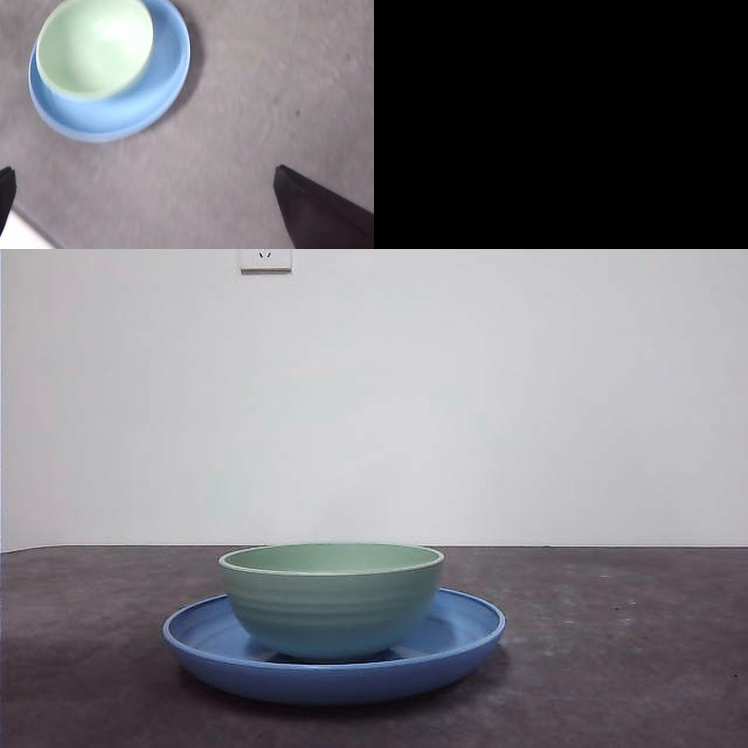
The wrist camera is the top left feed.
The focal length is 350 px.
Question: Which is more near to the fingers, the bowl at pixel (95, 43) or the plate at pixel (162, 86)?
Answer: The plate

